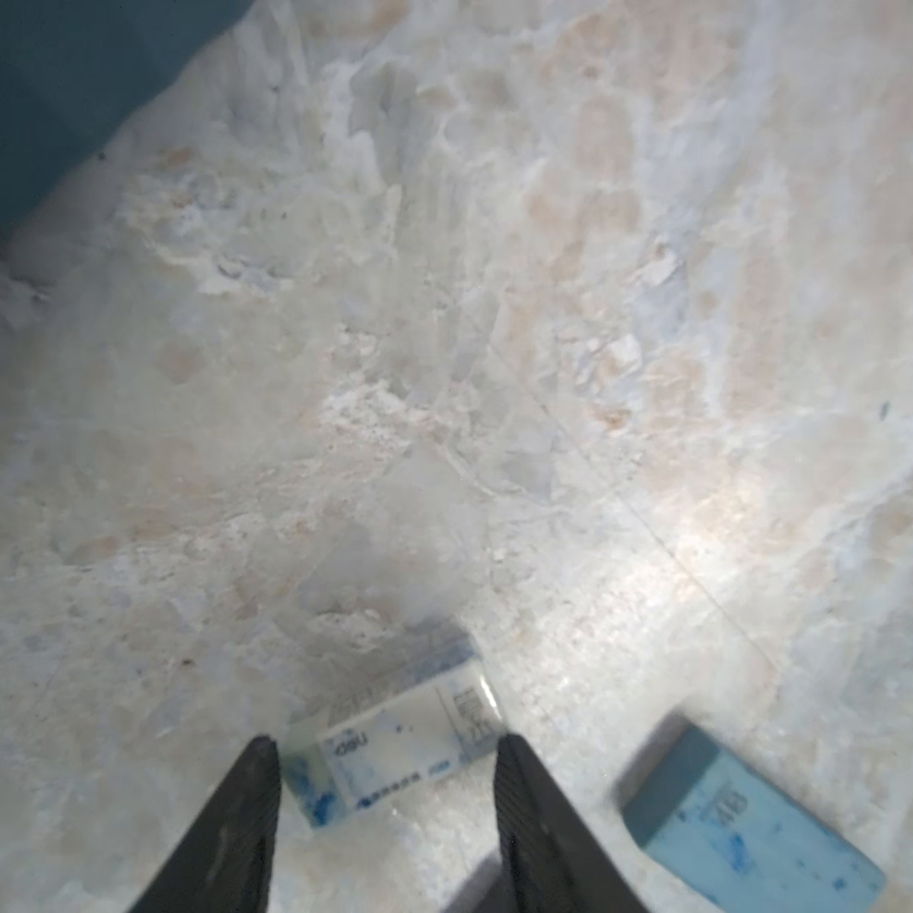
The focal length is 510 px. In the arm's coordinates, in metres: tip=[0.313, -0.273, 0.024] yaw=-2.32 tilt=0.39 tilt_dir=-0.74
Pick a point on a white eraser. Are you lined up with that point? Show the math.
White eraser: at (404, 735)
Going straight down, the gripper lands at: (390, 753)
Error right in the image ≈ 0.003 m
Error up in the image ≈ 0.004 m
Image right, in the arm's axes = (cos(yaw), sin(yaw)) = (cos(-2.32), sin(-2.32)) = (-0.681, -0.732)
Image up, in the arm's axes = (-sin(yaw), cos(yaw)) = (0.732, -0.681)
Move = error right × image right + error up × image up = 0.003 × (-0.681, -0.732) + 0.004 × (0.732, -0.681) = (0.001, -0.005) m
New position = tip + move = (0.313, -0.273) + (0.001, -0.005) = (0.314, -0.278) m
Length of the move = √(0.001² + (-0.005)²) = 0.005 m
Lined up (within 0.02 m)? 0.005 < 0.02, so yes
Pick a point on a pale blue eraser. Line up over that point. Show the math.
Pale blue eraser: at (752, 822)
Going straight down, the gripper lands at: (390, 753)
Error right in the image ≈ 0.070 m
Error up in the image ≈ -0.015 m
Image right, in the arm's axes = (cos(yaw), sin(yaw)) = (cos(-2.32), sin(-2.32)) = (-0.681, -0.732)
Image up, in the arm's axes = (-sin(yaw), cos(yaw)) = (0.732, -0.681)
Move = error right × image right + error up × image up = 0.070 × (-0.681, -0.732) + (-0.015) × (0.732, -0.681) = (-0.059, -0.041) m
New position = tip + move = (0.313, -0.273) + (-0.059, -0.041) = (0.254, -0.314) m
Length of the move = √((-0.059)² + (-0.041)²) = 0.072 m
Lined up before moving (within 0.02 m)? 0.072 ≥ 0.02, so no
